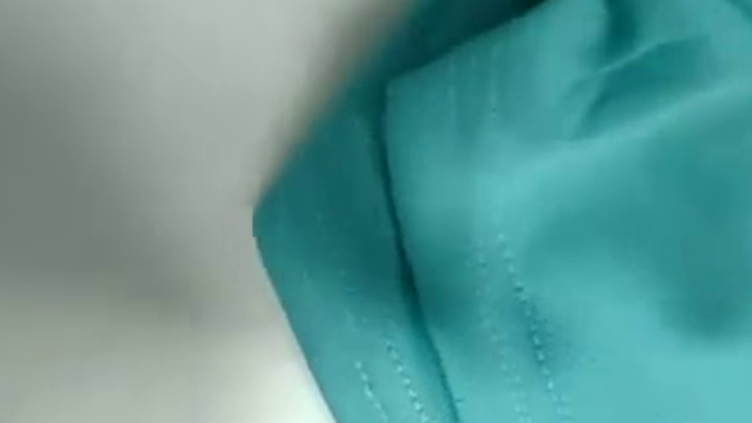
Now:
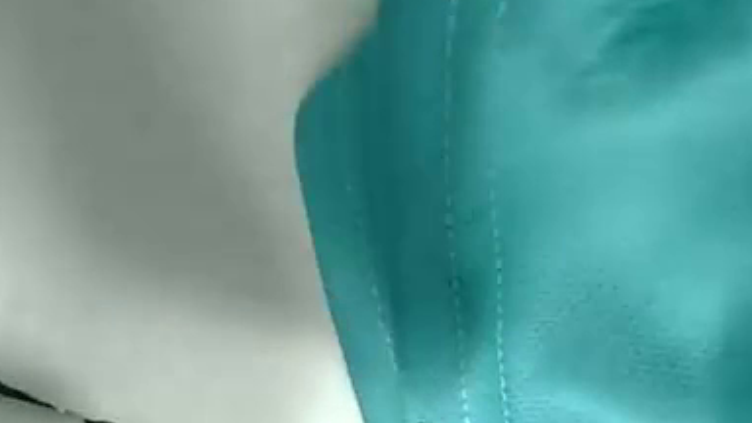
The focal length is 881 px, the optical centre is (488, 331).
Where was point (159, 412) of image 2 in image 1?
out of view
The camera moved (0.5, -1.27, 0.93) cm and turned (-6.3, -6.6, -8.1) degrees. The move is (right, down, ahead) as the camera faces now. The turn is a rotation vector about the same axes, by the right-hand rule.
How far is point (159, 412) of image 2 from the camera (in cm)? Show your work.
In image 1: out of view, so can't triangulate
Estimated depth ≈ 14.7 cm
